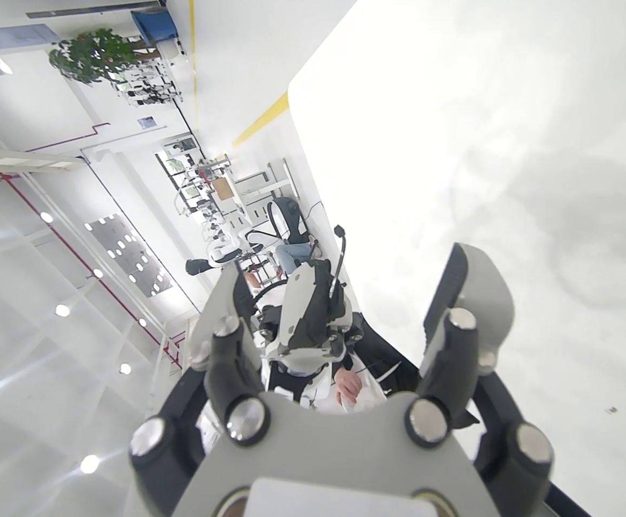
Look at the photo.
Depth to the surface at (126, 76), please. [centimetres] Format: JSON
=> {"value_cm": 445.1}
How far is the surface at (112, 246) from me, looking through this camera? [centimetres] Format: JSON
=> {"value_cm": 585.7}
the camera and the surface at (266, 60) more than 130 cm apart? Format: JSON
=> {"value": true}
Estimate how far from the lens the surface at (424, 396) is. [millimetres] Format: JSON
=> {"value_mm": 61}
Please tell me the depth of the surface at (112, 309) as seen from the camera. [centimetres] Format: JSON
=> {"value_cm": 555.4}
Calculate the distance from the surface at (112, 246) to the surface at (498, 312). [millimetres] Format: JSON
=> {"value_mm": 7268}
